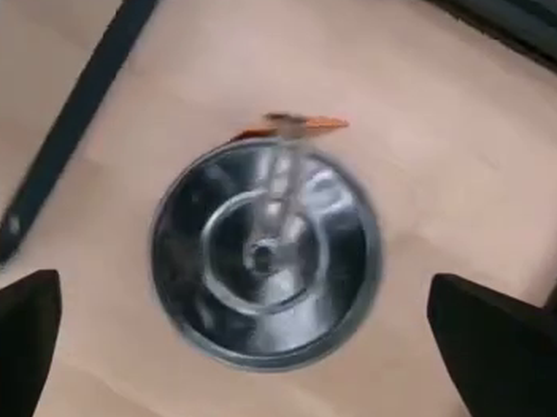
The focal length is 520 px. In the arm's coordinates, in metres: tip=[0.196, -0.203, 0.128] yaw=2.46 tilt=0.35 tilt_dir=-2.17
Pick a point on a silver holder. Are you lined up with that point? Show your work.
Silver holder: pixel (265, 256)
Spot straight below the gripper: (241, 265)
Gap right in the picture ≈ 0.008 m
Gap up in the picture ≈ 0.003 m
Picture right, in the arm's axes = (cos(yaw), sin(yaw)) = (cos(2.46), sin(2.46)) = (-0.777, 0.630)
Picture up, in the arm's axes = (-sin(yaw), cos(yaw)) = (-0.630, -0.777)
Move = gap right · picture right + gap up · picture up = 0.008 · (-0.777, 0.630) + 0.003 · (-0.630, -0.777) = (-0.008, 0.003) m
Goal = tip + move = (0.196, -0.203) + (-0.008, 0.003) = (0.188, -0.200) m
Distance to move = √((-0.008)² + 0.003²) = 0.009 m
Lined up (within 0.02 m)? 0.009 < 0.02, so yes
